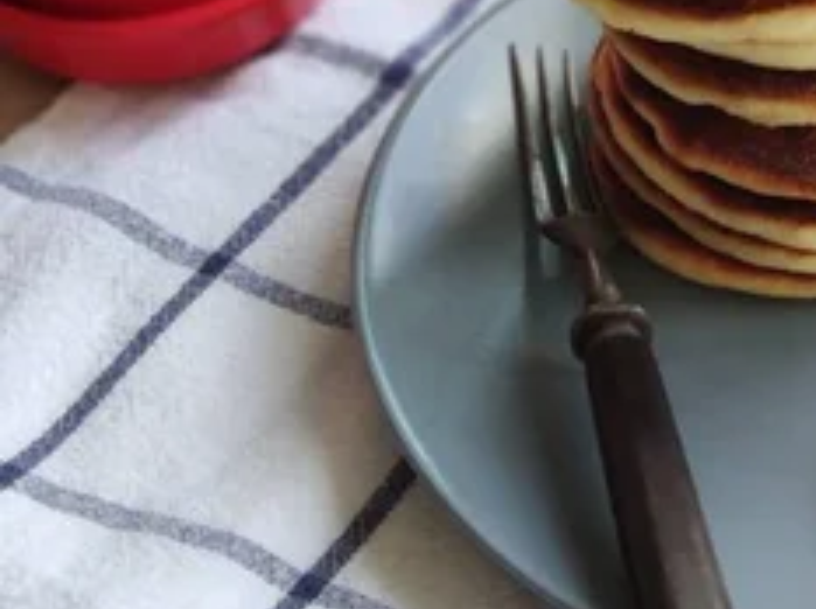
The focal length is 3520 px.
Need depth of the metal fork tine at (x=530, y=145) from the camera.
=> approx. 0.696 m
